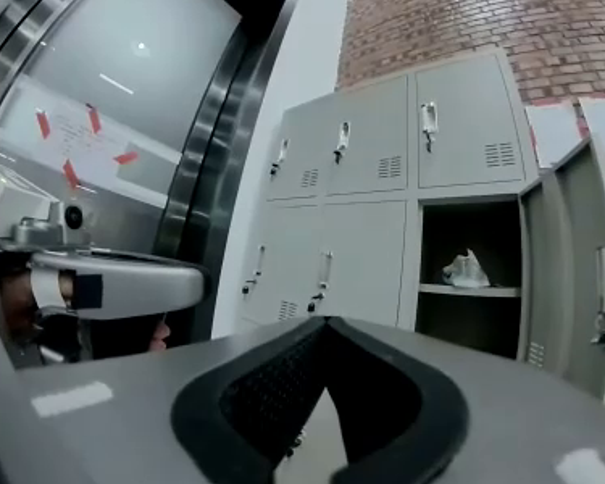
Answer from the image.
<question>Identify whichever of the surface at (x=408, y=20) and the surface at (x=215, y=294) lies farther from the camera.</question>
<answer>surface at (x=408, y=20)</answer>
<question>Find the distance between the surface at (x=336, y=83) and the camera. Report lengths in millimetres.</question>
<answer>1371</answer>
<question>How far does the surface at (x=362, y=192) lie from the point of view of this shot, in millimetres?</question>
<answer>673</answer>
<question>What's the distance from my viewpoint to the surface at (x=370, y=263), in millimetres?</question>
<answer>621</answer>
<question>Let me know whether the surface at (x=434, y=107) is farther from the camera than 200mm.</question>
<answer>yes</answer>
